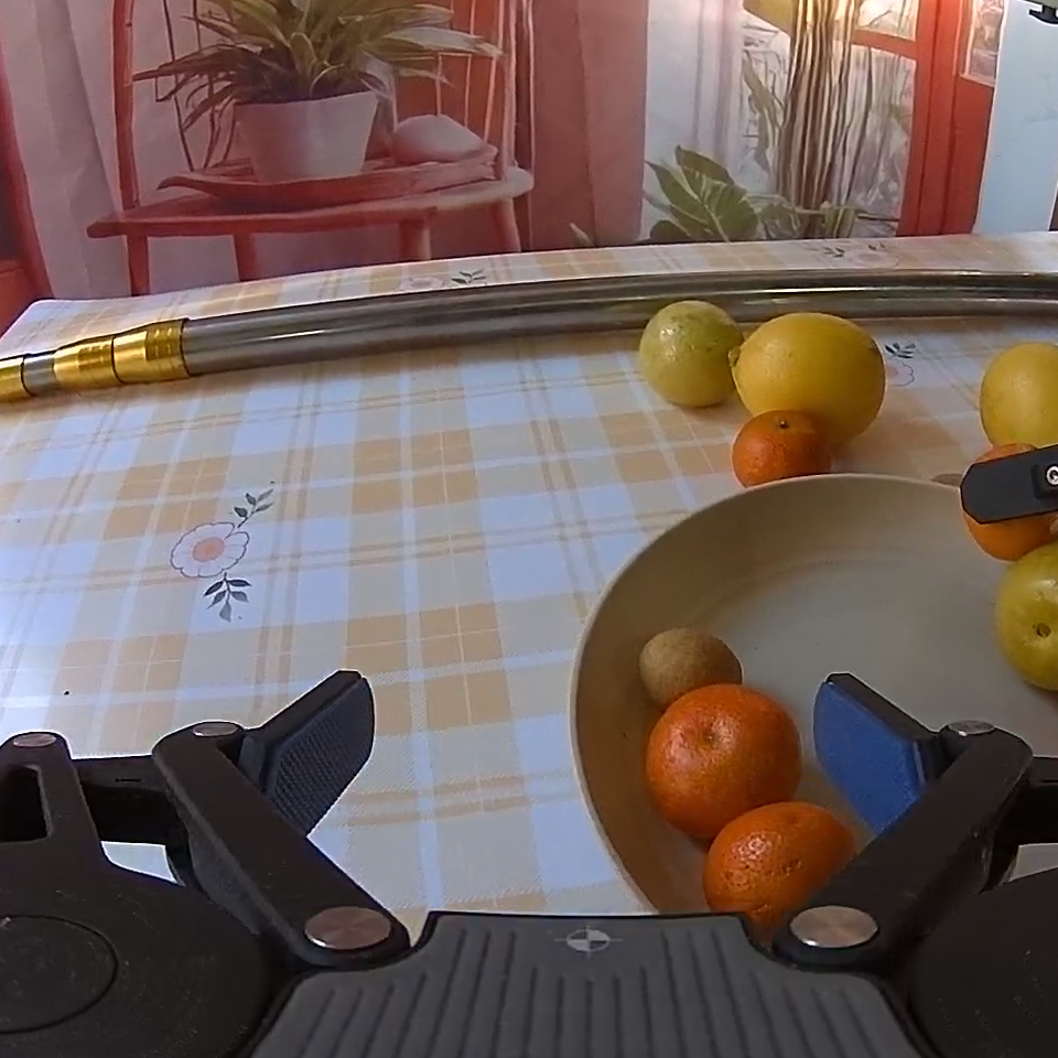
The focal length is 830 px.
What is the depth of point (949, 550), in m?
0.271
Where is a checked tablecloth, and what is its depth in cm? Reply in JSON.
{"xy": [163, 517], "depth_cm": 30.0}
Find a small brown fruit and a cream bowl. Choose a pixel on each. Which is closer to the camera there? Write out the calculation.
Small brown fruit: pixel (689, 666), depth: about 21.3 cm
Cream bowl: pixel (827, 583), depth: about 26.8 cm
Depths: 21.3 < 26.8
Closer: small brown fruit
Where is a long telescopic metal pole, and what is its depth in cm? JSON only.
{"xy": [494, 324], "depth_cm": 39.9}
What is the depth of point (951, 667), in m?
0.238
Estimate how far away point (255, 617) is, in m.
0.261
